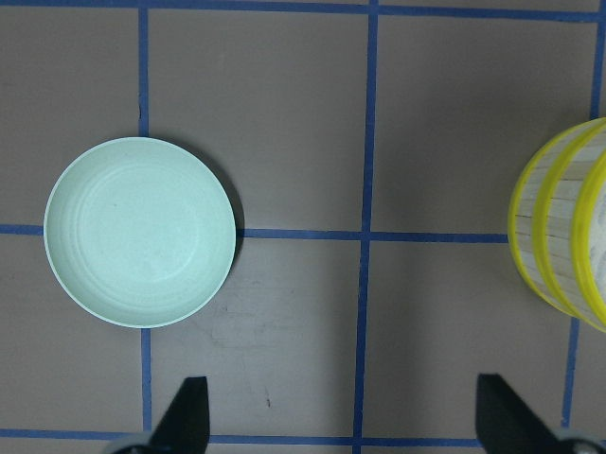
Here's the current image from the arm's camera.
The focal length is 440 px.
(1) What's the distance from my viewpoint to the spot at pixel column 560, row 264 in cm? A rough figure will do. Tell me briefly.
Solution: Depth: 39 centimeters.
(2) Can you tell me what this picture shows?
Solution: A grey surface marked with a grid of blue lines holds a pale green plate and a round yellow-and-white object, with dark gripper fingers at the bottom edge.
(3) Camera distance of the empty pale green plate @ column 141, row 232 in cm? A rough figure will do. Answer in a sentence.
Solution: It's 48 centimeters away.
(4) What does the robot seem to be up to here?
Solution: Possibly moving an object to or from a plate, but it's unclear.
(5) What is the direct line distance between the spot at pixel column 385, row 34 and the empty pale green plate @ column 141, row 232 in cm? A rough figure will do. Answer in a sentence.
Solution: It comes to 34 centimeters.
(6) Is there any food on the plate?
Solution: No, it's empty.
